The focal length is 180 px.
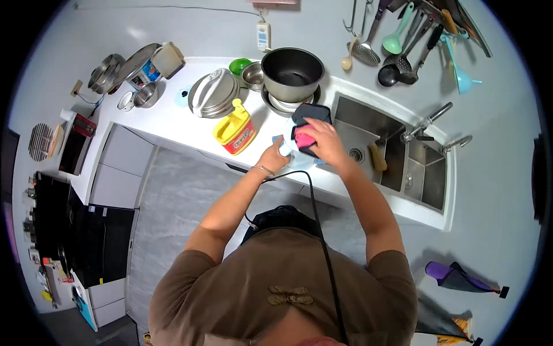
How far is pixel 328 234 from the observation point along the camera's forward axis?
4.329 feet

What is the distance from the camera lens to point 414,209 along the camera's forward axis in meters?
0.632

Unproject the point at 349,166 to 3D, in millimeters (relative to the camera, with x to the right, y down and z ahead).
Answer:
(181, -30, 411)

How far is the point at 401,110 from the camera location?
0.685 meters

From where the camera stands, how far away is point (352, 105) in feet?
3.180

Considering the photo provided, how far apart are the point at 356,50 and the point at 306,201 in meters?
1.311

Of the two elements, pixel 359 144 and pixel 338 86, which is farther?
pixel 359 144

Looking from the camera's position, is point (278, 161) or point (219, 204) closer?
point (219, 204)

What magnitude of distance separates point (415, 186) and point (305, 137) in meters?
0.882

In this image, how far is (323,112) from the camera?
0.495 m

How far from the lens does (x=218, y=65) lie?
88.0cm

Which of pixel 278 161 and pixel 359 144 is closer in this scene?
pixel 278 161

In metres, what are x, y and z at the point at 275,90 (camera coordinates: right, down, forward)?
(0.000, -0.331, 0.611)

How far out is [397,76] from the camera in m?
0.487

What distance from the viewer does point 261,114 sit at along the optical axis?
0.765 m

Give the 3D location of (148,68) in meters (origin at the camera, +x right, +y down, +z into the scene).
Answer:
(-0.804, -0.692, 0.733)

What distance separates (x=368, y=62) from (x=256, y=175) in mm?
691

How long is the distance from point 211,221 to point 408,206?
2.660 ft

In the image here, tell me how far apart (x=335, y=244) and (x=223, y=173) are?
3.585ft

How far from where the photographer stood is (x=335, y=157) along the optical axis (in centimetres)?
42.8

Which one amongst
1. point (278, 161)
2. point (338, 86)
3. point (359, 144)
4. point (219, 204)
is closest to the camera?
point (219, 204)

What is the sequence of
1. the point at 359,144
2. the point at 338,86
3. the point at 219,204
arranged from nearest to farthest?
1. the point at 219,204
2. the point at 338,86
3. the point at 359,144

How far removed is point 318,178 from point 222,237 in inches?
18.48
